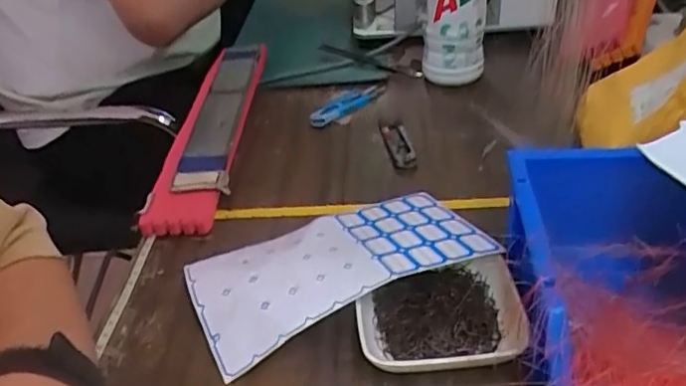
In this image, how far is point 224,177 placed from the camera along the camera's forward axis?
500 mm

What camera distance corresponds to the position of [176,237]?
0.47 m

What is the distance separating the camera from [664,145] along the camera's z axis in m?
0.36

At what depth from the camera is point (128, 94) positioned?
2.718 ft

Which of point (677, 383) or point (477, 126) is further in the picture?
point (477, 126)

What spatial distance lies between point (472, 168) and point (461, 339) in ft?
0.71

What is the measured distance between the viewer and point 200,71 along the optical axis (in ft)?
2.77

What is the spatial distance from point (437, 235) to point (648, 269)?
140mm

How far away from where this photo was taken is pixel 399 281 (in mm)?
387

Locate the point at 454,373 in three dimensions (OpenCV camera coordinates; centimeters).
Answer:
(6.5, 10.4, 34.7)

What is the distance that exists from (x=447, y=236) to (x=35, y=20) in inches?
25.45

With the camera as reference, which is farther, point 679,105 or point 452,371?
point 679,105

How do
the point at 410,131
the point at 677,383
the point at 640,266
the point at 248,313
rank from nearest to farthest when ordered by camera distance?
the point at 677,383, the point at 640,266, the point at 248,313, the point at 410,131

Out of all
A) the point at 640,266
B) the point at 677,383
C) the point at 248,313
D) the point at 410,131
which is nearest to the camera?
the point at 677,383

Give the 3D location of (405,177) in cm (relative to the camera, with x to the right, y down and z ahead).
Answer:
(5.6, -1.4, 53.8)

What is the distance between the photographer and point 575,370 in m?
0.27

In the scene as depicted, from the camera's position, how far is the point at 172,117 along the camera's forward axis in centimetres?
76.8

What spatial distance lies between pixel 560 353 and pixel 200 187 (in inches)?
12.85

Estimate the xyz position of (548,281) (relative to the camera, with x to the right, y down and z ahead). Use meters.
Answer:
(0.101, 0.043, 0.294)

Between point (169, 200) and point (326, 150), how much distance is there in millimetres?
170

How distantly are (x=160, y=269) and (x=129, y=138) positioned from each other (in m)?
0.42

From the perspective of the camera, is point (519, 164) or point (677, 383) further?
point (519, 164)

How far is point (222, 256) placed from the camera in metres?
0.45
